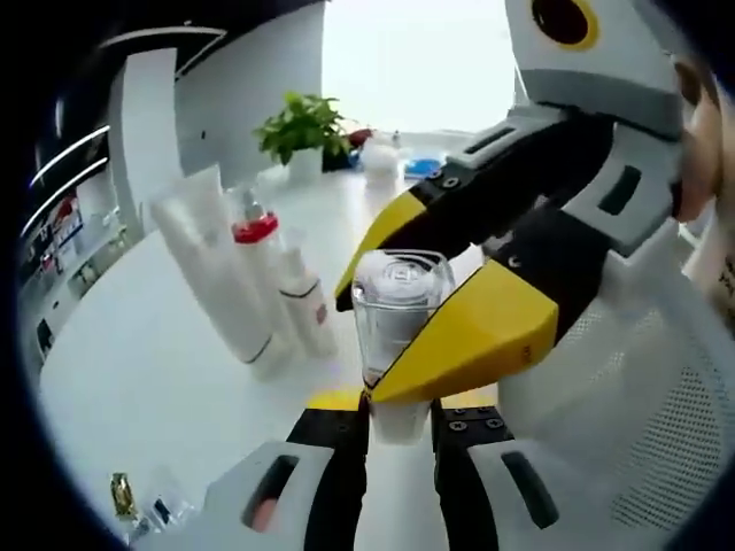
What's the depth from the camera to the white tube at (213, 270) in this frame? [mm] Looks like 135 millimeters.
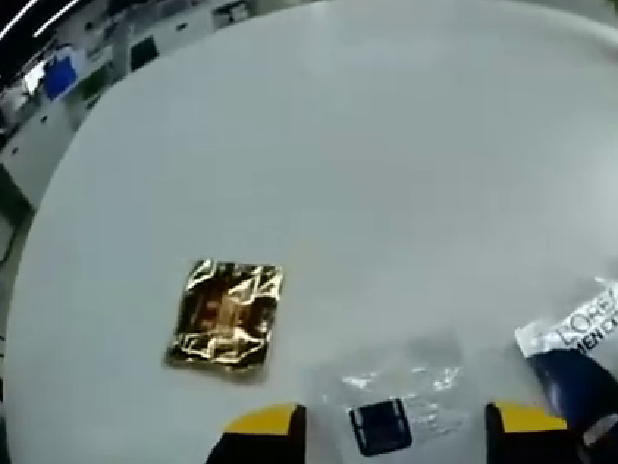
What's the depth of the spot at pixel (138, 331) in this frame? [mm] Looks like 167 millimeters.
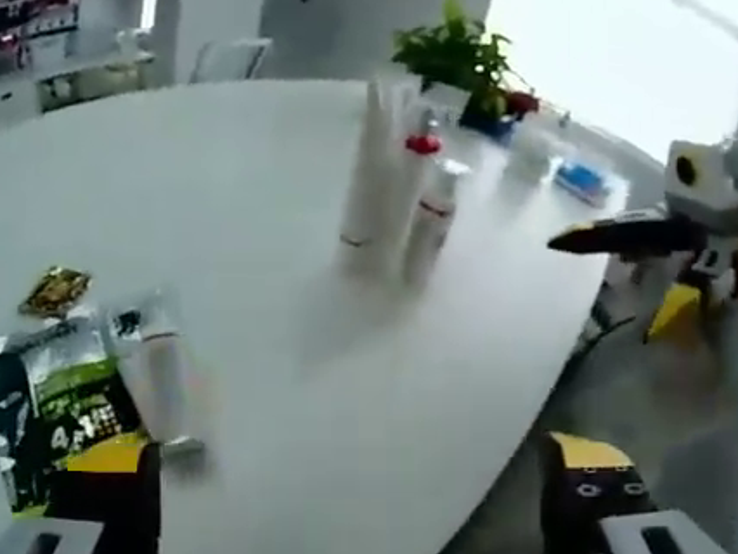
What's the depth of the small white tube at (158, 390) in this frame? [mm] Looks like 188 millimeters.
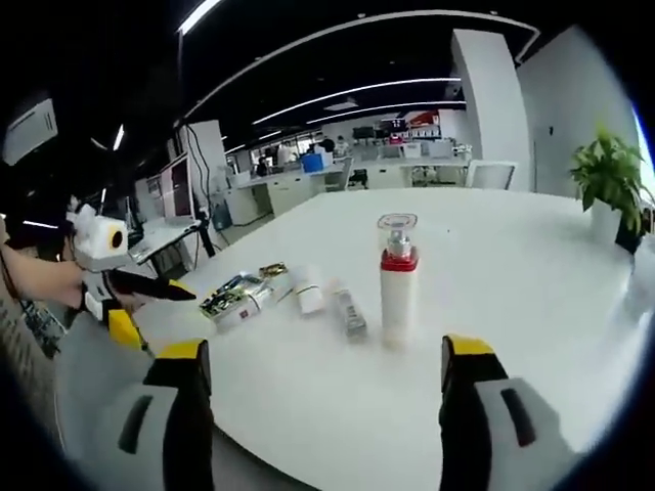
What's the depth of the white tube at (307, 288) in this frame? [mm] Looks like 368 millimeters.
